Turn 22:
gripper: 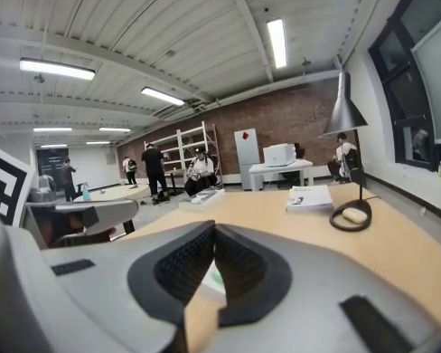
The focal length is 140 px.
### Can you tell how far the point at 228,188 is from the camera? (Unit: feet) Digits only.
13

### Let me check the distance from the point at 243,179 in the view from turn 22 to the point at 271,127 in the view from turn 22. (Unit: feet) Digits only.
5

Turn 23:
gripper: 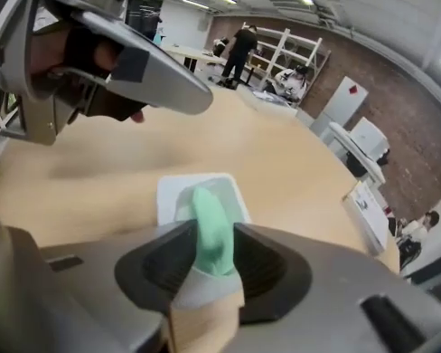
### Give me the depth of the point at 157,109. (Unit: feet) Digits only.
1

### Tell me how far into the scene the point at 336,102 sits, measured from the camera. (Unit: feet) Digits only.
6

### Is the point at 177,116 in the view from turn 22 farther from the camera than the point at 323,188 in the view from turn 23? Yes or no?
Yes.

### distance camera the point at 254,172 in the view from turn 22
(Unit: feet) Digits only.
6

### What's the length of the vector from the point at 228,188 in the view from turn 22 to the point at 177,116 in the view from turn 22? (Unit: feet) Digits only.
10

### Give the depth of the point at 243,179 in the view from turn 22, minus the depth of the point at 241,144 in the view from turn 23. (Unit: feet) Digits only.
10

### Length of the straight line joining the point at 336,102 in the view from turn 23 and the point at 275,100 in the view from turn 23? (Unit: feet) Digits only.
9

